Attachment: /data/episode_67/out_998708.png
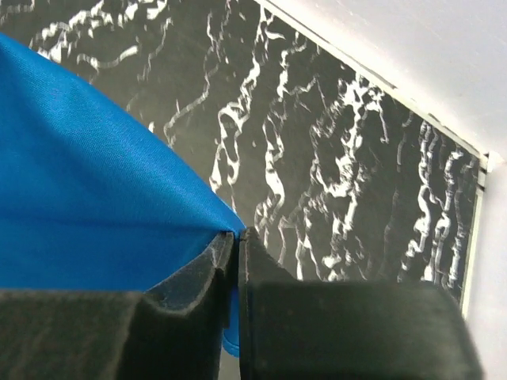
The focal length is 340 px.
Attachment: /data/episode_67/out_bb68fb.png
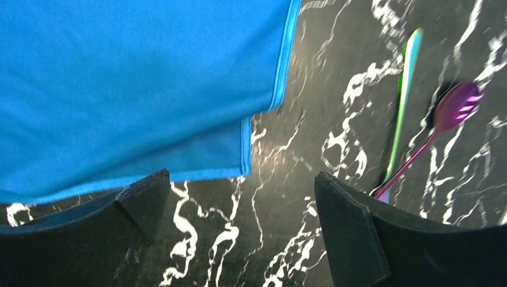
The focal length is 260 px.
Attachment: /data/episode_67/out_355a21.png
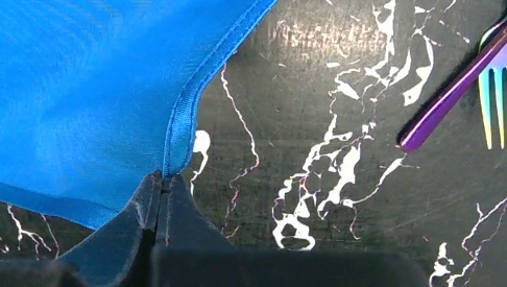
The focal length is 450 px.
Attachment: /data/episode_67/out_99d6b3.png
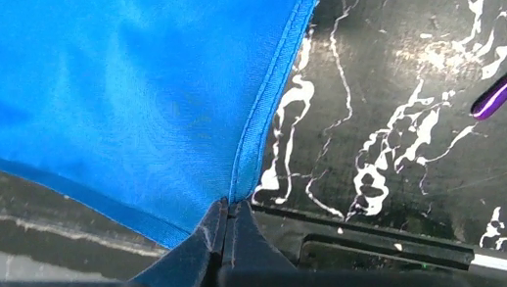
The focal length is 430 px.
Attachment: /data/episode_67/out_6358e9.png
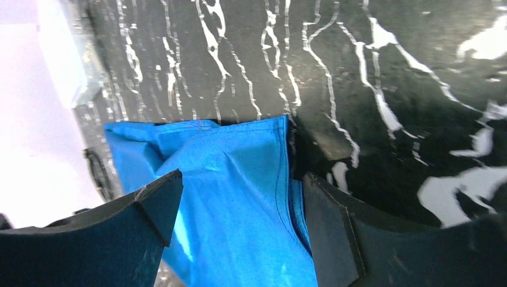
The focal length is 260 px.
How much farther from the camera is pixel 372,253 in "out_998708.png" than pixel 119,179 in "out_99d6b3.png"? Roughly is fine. 110 millimetres
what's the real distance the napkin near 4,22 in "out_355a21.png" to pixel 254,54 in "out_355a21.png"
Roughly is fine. around 129 millimetres
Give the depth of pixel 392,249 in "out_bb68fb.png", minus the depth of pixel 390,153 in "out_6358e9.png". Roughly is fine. -45 millimetres
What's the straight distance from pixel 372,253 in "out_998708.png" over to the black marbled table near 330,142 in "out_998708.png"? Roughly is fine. around 134 millimetres
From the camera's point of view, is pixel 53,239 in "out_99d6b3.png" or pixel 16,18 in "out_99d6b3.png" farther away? pixel 53,239 in "out_99d6b3.png"
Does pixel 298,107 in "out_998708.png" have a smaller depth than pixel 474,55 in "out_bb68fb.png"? nope
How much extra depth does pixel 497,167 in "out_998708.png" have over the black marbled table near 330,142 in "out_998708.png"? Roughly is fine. around 160 millimetres
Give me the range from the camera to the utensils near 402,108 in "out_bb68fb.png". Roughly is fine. around 250 millimetres
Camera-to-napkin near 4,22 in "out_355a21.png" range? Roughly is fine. around 213 millimetres
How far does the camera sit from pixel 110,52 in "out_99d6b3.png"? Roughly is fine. around 271 millimetres
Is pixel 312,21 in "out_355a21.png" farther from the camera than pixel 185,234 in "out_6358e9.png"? nope
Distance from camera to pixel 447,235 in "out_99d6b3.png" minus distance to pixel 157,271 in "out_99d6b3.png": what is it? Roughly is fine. around 237 millimetres
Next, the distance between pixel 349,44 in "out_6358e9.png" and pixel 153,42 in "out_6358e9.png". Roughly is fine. around 198 millimetres
